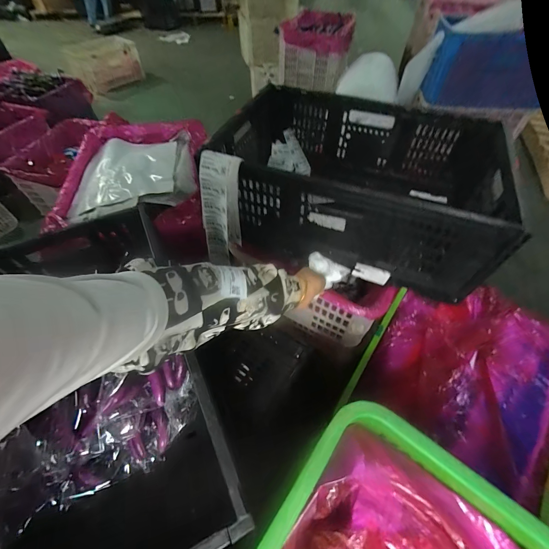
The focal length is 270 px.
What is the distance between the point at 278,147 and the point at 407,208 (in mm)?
530

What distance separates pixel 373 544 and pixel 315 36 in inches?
101.48

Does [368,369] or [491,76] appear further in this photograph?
[491,76]

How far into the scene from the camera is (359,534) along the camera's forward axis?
0.941ft

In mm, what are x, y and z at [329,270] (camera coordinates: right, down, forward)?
(113, -8, 556)

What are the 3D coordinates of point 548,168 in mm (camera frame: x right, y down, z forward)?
(1638, -633, 1620)

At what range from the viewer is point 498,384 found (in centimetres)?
64.2

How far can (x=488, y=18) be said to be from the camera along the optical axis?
3.966 feet

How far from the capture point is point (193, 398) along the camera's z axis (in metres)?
0.506

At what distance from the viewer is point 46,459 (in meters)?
0.400

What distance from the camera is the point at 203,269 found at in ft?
1.085

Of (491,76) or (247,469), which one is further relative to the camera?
(491,76)

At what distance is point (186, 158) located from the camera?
85.2 centimetres

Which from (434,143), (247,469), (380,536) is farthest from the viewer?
(434,143)

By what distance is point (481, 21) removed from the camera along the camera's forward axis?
123.6 cm

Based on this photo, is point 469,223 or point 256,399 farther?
point 256,399

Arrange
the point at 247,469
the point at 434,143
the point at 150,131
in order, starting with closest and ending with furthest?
the point at 247,469, the point at 434,143, the point at 150,131

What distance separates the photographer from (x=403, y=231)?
50.1 centimetres

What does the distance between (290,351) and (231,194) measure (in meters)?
0.373

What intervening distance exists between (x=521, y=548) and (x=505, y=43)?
1696 mm

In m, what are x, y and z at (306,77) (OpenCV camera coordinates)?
(0.234, -1.421, 1.958)

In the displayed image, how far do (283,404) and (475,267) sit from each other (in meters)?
0.458

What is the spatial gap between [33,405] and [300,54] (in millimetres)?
2213
